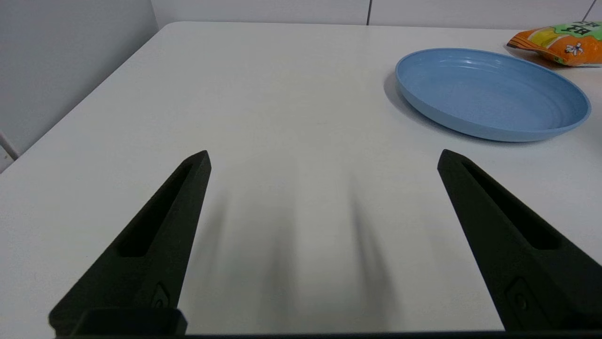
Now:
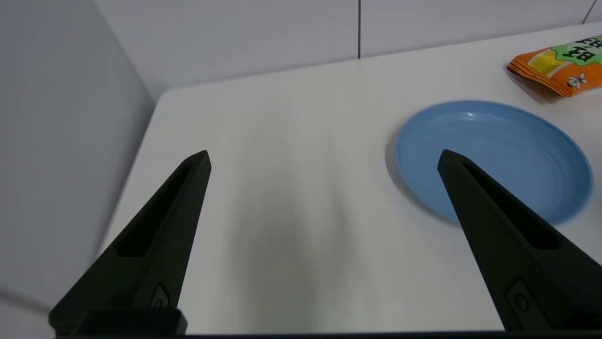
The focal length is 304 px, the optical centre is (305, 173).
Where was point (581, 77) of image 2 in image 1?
[578, 46]
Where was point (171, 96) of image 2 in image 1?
[178, 26]
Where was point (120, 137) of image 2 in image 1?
[117, 36]
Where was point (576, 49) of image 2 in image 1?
[574, 26]
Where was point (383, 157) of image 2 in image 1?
[380, 83]
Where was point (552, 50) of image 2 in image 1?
[551, 27]
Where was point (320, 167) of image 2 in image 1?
[316, 83]
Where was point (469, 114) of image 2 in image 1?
[468, 61]
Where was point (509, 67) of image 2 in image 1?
[509, 43]
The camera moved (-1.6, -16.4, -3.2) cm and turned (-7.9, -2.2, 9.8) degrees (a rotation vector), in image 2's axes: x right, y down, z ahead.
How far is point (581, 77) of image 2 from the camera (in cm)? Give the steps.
In image 1: (578, 46)
Lens distortion: small
With the camera's turn undone = (578, 46) rotated by (7.9, 2.2, -9.8) degrees = (592, -66)
Parallax in y = -66 - 77 = -143 px
Pixels from centre = -66 - 173 = -239 px
Depth = (focal length · move down - pixels from centre · move ahead) / parallax = (304 · (-16.4) - (-239) · (-3.2)) / (-143) = (-4985.6 - 764.8) / (-143) = -5750.4 / (-143) = 40.2 cm
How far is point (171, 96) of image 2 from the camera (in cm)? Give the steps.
In image 1: (178, 26)
Lens distortion: small
With the camera's turn undone = (178, 26) rotated by (7.9, 2.2, -9.8) degrees = (155, -1)
Parallax in y = -1 - 96 = -97 px
Pixels from centre = -1 - 173 = -174 px
Depth = (focal length · move down - pixels from centre · move ahead) / parallax = (304 · (-16.4) - (-174) · (-3.2)) / (-97) = (-4985.6 - 556.8) / (-97) = -5542.4 / (-97) = 57.1 cm
